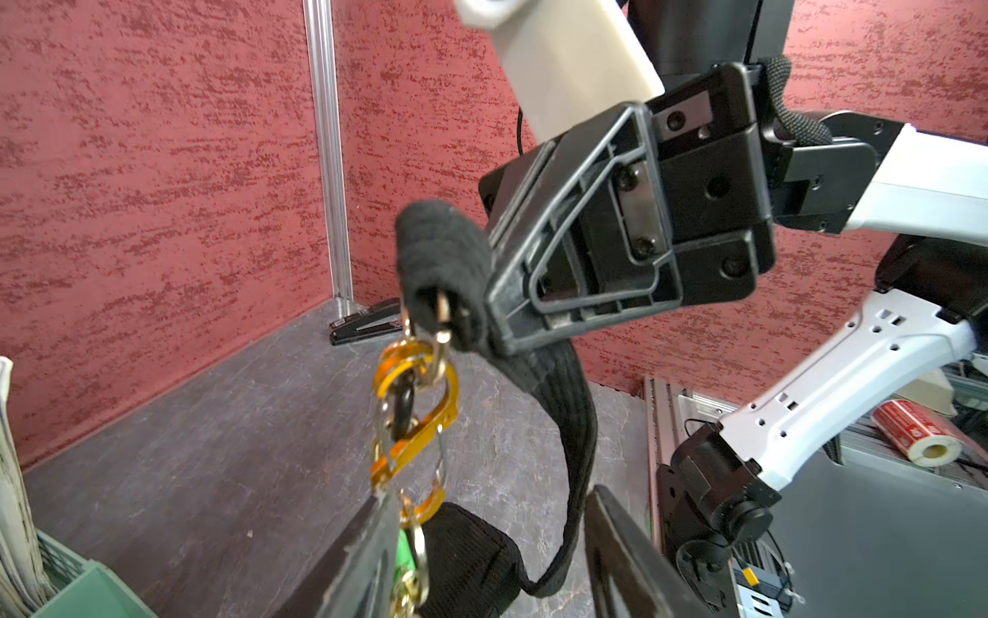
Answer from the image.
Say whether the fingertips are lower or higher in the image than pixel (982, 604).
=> higher
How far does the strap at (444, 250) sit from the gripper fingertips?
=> 0.069 m
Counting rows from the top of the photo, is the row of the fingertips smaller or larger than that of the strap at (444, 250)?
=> larger
